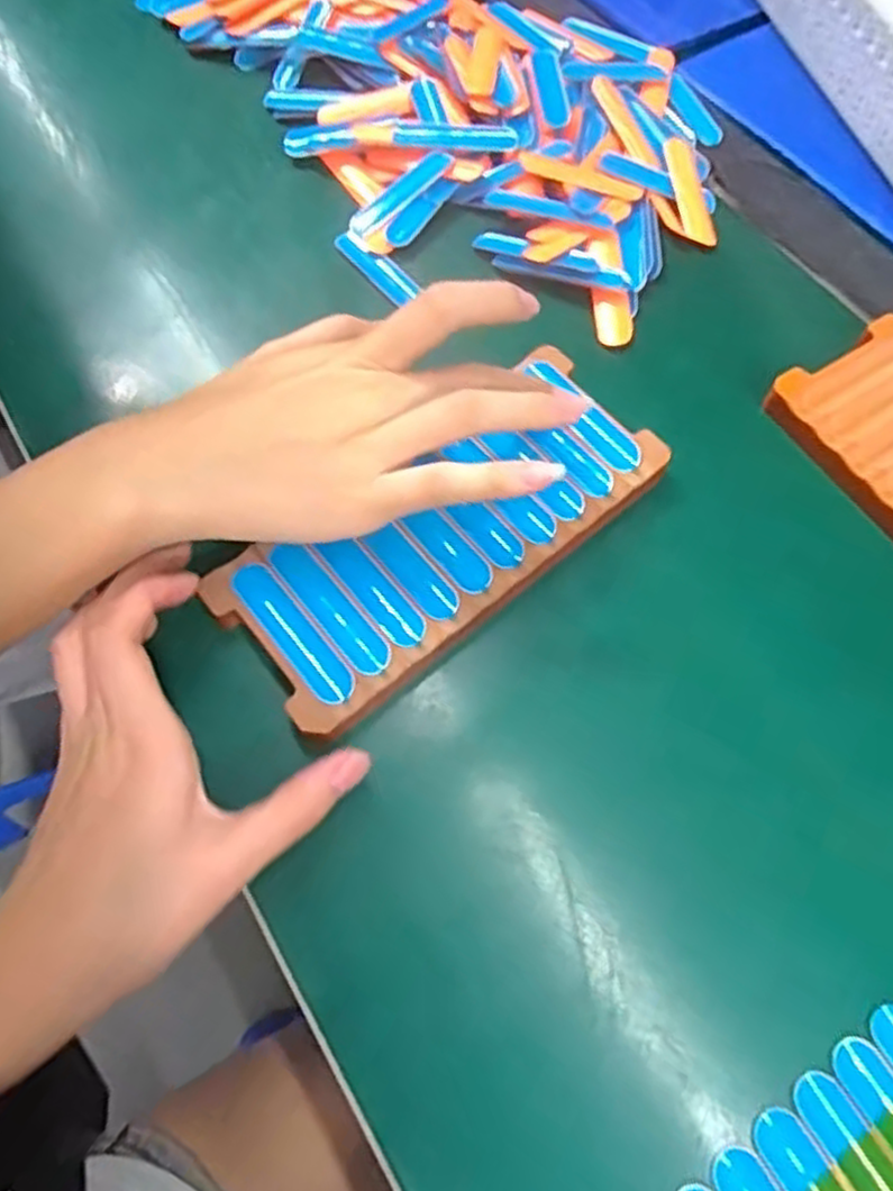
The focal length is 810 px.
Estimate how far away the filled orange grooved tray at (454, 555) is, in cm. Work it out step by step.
Edge pixels: (285, 712), (657, 435)
Physical span ≈ 17.5 cm
Apparent span = √((657 - 285)² + (712 - 435)²) = 464 px
Distance = focal length · physical span / apparent span = 810 · 17.5 / 464 = 30.5 cm
